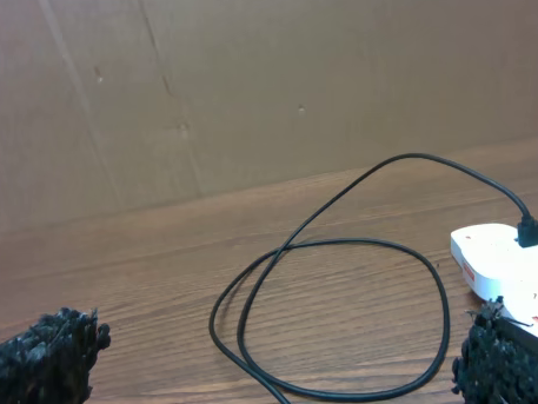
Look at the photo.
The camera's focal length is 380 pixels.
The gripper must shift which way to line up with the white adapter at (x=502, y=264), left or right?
Right.
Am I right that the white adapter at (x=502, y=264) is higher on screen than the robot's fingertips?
Yes.
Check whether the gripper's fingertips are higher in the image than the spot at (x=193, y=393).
Yes.
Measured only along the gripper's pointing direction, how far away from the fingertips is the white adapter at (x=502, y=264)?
16.9 cm.
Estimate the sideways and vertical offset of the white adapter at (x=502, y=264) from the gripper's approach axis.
16.4 cm to the right; 10.0 cm down.
